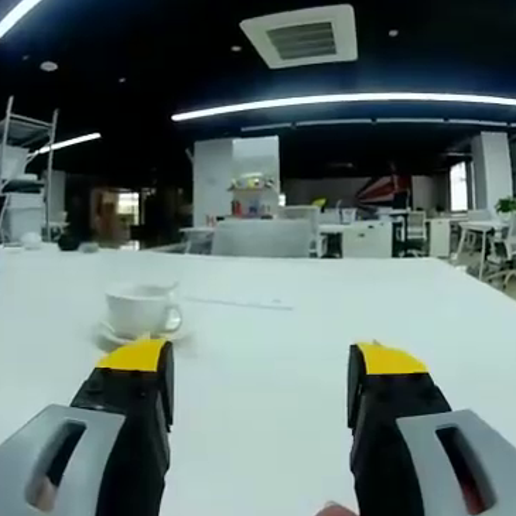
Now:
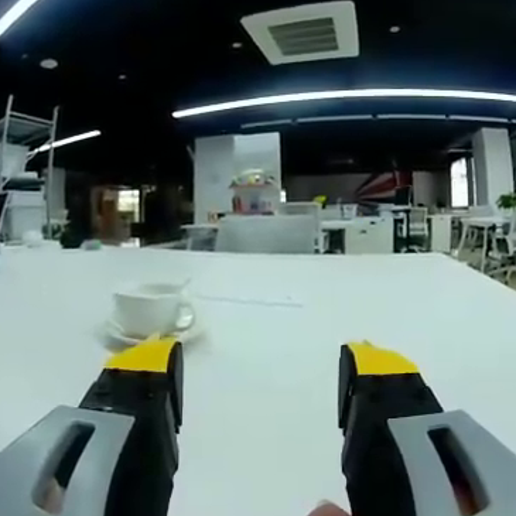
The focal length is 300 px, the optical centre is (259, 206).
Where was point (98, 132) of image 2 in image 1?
[97, 134]
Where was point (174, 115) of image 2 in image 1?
[173, 118]
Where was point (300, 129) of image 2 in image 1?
[299, 132]
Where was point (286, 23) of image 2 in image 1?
[284, 27]
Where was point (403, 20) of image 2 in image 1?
[402, 24]
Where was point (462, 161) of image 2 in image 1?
[462, 165]
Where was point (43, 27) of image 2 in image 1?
[43, 30]
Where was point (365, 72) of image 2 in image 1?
[364, 76]
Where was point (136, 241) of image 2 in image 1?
[135, 243]
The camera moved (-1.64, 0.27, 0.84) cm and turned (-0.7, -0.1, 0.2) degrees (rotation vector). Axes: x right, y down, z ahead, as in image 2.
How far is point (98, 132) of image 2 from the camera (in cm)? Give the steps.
In image 1: (97, 134)
Lens distortion: too large to triangulate
Depth ≈ 503.4 cm
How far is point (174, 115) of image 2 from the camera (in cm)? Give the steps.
In image 1: (173, 118)
Lens distortion: too large to triangulate
Depth ≈ 465.3 cm
